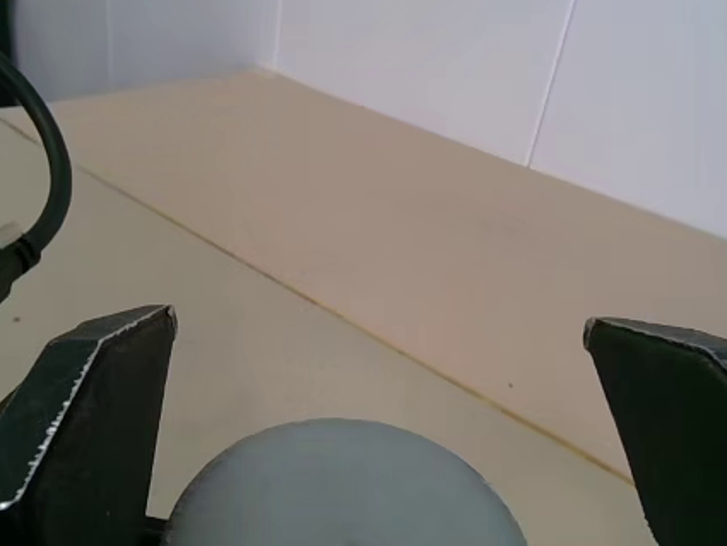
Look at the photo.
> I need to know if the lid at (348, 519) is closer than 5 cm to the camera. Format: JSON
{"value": false}
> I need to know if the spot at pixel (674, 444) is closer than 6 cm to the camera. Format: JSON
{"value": false}
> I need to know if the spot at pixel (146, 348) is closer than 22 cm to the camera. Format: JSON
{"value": true}
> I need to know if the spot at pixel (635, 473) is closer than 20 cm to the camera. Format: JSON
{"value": true}
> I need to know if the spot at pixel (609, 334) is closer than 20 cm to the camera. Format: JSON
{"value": true}
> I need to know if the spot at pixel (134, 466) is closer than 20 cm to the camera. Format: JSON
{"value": true}
